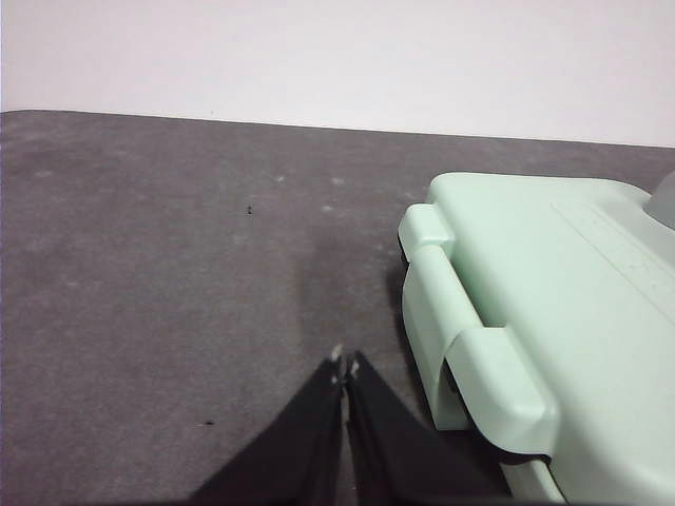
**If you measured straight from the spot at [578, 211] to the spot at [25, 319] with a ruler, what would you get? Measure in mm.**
My estimate is 356mm.

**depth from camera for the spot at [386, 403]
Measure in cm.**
Depth: 9.1cm.

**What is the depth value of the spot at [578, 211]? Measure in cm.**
The camera is 30.6cm from the spot at [578, 211].

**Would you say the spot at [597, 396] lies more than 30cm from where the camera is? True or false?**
False

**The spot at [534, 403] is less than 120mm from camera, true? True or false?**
False

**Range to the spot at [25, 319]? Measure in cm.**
It's about 30.3cm away.

